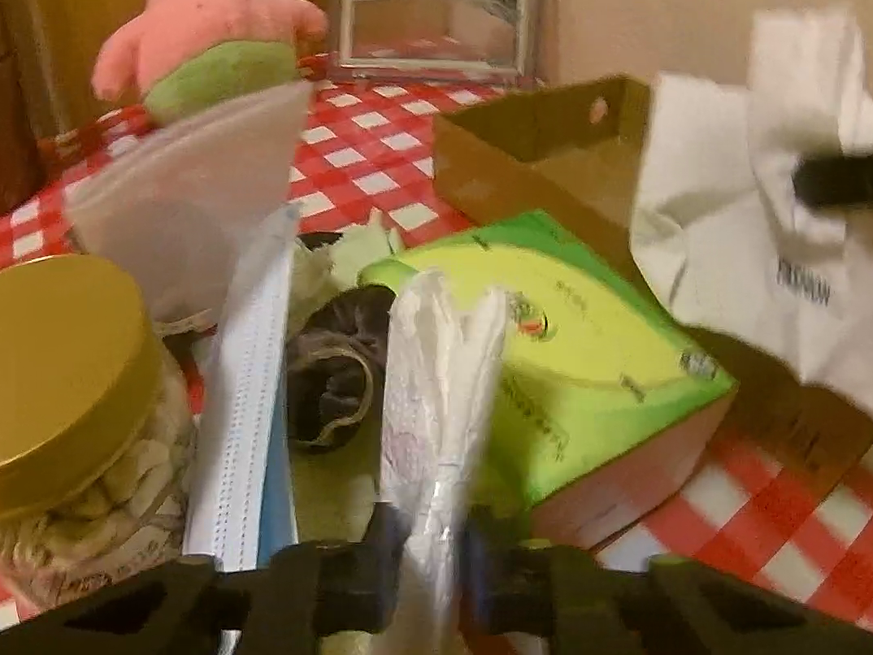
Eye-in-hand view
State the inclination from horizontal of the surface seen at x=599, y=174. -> 1 degree
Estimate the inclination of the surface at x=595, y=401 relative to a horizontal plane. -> 2 degrees
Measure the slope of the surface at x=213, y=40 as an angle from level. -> 72 degrees
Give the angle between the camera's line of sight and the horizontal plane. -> 43 degrees
